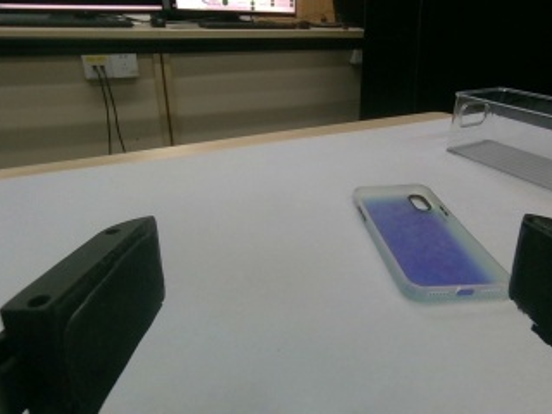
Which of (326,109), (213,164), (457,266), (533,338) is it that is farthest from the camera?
(326,109)

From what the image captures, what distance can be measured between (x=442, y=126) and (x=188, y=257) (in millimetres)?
454

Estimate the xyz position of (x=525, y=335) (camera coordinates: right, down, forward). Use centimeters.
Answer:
(14.1, 7.3, 20.1)

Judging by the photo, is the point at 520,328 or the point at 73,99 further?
the point at 73,99

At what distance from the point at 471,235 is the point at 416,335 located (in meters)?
0.125

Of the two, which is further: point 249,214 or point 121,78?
point 121,78

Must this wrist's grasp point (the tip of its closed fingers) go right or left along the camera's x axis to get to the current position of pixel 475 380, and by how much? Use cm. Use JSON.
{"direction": "right", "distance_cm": 8.2}

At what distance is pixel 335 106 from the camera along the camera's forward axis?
1.880 meters

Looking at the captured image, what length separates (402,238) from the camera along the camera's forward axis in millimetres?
284

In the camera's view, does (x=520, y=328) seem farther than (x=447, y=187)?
No

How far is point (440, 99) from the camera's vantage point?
1240 millimetres

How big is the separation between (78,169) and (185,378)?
286mm

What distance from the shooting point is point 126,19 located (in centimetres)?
157.6

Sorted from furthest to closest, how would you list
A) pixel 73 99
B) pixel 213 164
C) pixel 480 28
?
pixel 73 99
pixel 480 28
pixel 213 164

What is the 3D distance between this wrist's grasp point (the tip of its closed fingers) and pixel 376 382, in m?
0.108

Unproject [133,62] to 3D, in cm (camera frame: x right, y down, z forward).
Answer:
(-49.7, -50.6, 134.3)

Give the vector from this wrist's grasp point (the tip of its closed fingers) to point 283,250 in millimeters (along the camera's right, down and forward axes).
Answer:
(-11, 25, 163)

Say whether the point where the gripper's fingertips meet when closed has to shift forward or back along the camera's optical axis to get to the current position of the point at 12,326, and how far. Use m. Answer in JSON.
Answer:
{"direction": "back", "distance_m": 0.056}

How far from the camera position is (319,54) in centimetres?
170.3

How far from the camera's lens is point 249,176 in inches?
15.23

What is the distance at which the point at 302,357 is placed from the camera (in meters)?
0.194

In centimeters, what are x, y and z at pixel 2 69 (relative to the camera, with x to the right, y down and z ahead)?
(-82.8, -41.7, 118.3)

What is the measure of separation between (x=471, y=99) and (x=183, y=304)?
1.256ft

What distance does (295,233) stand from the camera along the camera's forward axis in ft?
0.974

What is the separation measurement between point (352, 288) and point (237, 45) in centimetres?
140.8

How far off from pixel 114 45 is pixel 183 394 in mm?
1371

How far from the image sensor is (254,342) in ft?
0.665
